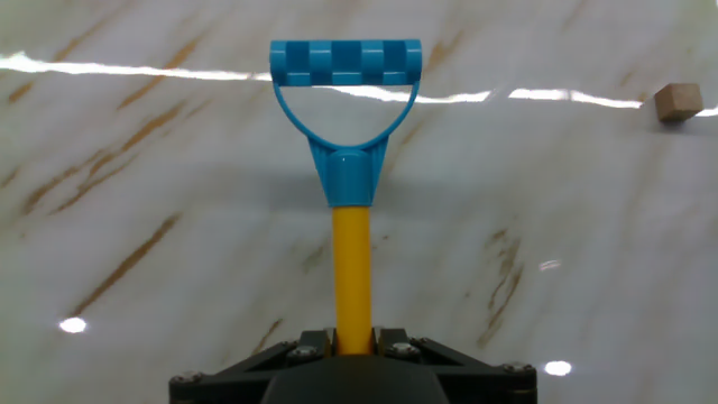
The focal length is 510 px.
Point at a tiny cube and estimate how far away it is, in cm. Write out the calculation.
Pixel: (677, 101)
Opposite edges: (675, 83), (682, 121)
Apparent size = √((682 − 675)² + (121 − 83)²) = 39 px
Real size ≈ 2.7 cm
Depth = focal length × real size ÷ apparent size = 510 × 2.7 ÷ 39 = 35.3 cm
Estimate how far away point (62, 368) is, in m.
0.290
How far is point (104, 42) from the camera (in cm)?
34.5
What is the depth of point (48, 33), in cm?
34.4
